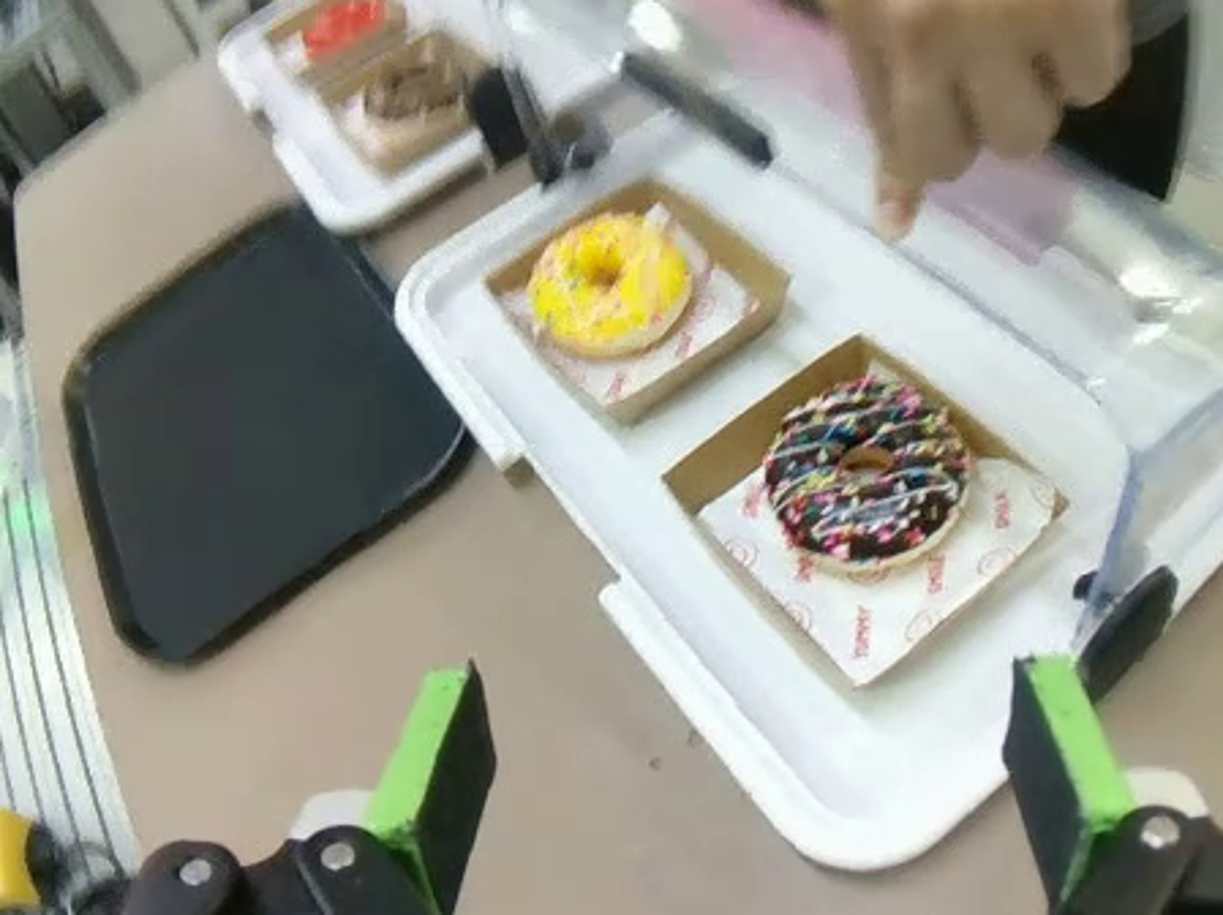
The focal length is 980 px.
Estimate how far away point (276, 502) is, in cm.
54.5
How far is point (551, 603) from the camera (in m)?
0.467
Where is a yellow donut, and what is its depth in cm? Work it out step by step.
Position in the image: (608, 290)
Endpoints: (544, 331), (674, 245)
Apparent size = sqrt((674 - 544)^2 + (331 - 245)^2) = 156 px
Actual size ≈ 8.8 cm
Depth = focal length * actual size / apparent size = 980 * 8.8 / 156 = 55.3 cm
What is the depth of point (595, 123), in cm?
61.6
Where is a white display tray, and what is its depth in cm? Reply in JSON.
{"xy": [862, 777], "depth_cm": 38.0}
